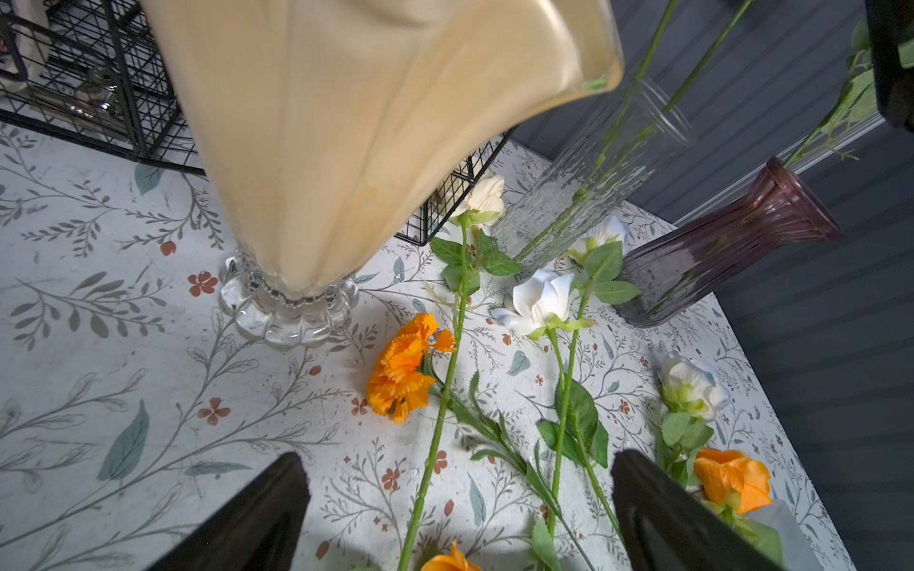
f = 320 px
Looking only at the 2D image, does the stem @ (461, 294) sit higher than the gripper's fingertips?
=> yes
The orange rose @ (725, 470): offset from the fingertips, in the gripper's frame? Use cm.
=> right by 28.6 cm; down by 23.0 cm; forward by 15.7 cm
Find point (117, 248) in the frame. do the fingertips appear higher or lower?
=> lower
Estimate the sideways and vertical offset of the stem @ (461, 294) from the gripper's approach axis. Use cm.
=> right by 0.5 cm; down by 5.1 cm
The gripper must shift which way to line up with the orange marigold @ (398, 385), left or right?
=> left
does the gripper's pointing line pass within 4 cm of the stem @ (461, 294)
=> no
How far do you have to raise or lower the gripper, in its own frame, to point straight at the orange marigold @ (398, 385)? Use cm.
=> down by 6.0 cm
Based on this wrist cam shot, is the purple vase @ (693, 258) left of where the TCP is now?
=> no
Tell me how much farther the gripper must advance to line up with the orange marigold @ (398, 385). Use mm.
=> 96 mm
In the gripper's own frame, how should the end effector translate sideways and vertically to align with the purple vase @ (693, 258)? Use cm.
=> right by 28.3 cm; down by 5.8 cm
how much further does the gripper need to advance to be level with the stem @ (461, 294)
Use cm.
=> 19.5 cm
